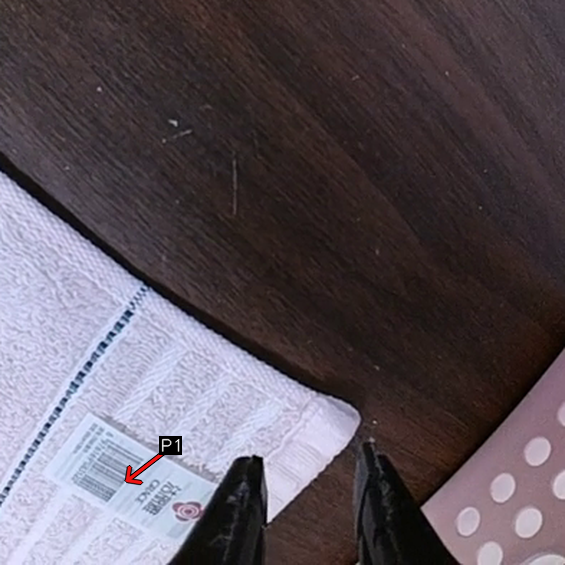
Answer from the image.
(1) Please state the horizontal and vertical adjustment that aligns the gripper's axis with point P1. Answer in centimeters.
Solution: 5.4 cm to the left, then 3.2 cm down
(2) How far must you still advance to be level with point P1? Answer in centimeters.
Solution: 1.8 cm
